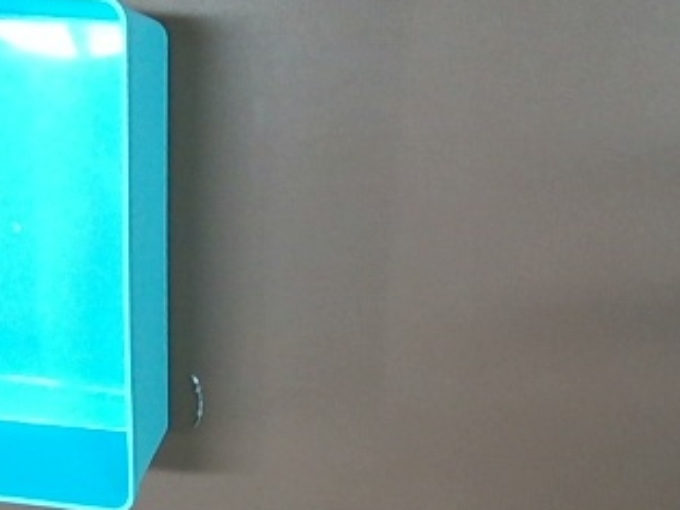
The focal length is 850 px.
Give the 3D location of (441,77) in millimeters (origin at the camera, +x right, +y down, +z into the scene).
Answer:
(68, -117, 563)

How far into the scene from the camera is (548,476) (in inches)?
24.20

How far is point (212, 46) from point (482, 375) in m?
0.295

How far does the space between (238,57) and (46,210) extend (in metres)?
0.177

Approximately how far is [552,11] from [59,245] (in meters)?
0.378

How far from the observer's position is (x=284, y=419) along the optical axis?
63.0 centimetres

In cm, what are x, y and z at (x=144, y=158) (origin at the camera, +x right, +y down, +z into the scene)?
(-12.4, -6.1, 55.4)

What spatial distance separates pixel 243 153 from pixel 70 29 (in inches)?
5.52

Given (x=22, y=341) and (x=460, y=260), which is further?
(x=22, y=341)

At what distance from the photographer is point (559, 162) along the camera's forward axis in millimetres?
566

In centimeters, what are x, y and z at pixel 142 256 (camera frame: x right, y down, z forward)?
(-12.8, 0.2, 56.2)

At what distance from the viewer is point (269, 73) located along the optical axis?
0.577 metres

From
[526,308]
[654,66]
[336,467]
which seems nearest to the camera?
[654,66]

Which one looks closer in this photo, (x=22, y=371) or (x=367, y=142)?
(x=367, y=142)

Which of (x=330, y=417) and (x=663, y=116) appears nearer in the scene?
(x=663, y=116)

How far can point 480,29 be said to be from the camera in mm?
554

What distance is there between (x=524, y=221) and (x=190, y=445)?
0.301 meters

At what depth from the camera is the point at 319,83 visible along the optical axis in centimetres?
57.4

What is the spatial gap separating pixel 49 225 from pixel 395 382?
0.273m

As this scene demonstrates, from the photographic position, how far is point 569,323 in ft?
1.930

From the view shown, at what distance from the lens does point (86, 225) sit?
0.616 m

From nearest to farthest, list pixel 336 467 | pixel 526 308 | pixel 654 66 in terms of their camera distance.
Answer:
pixel 654 66 < pixel 526 308 < pixel 336 467

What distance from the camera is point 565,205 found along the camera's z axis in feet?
1.874
